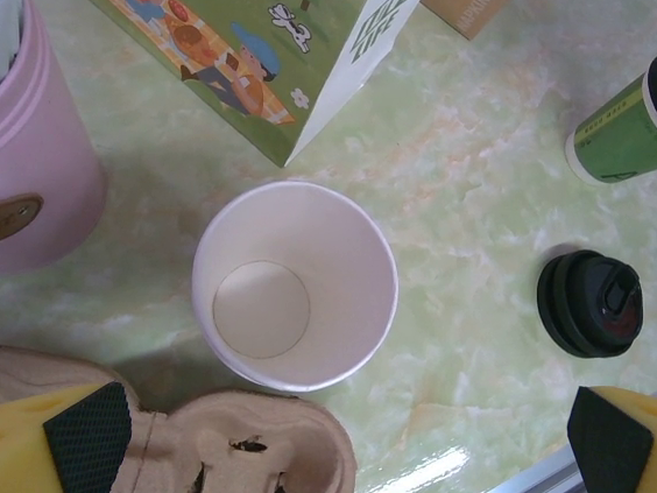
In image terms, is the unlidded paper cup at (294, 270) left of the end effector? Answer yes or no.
yes
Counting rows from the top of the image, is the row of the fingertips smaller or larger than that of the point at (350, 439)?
smaller
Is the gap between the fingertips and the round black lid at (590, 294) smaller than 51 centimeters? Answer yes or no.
yes
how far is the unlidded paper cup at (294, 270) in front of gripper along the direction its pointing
178 millimeters
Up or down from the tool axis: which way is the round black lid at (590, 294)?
down
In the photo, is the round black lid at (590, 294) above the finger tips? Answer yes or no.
yes
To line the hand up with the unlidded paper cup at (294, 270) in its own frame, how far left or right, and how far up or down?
36 millimeters to the left and 91 millimeters down
